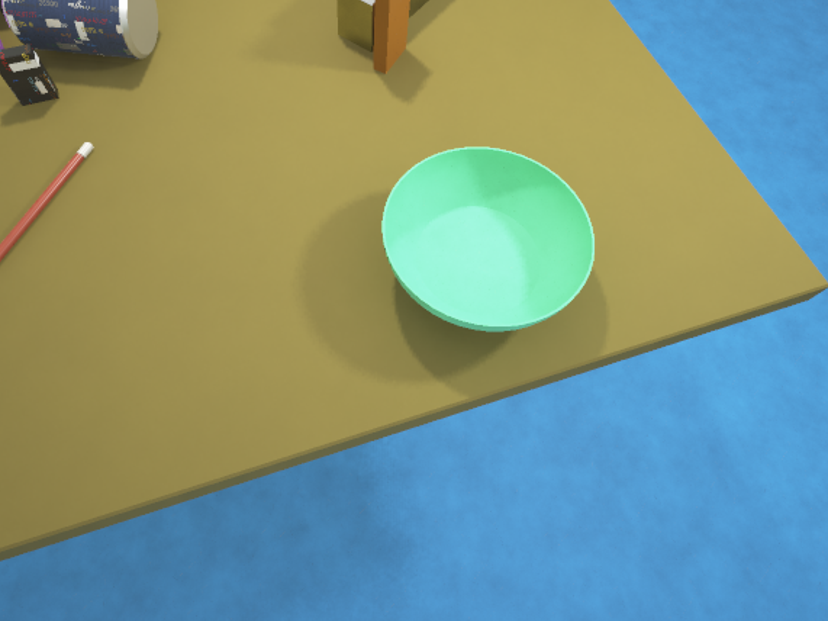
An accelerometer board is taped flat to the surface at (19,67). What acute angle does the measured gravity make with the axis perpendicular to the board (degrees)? About 90°
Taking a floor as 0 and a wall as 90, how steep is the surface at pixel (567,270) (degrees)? About 53°
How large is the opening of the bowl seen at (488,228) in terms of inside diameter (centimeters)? About 15.0 cm
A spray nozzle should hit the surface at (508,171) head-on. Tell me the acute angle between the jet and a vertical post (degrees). About 64°
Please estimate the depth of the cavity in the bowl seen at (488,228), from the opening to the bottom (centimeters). About 4.1 cm
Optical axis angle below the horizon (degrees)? About 65°
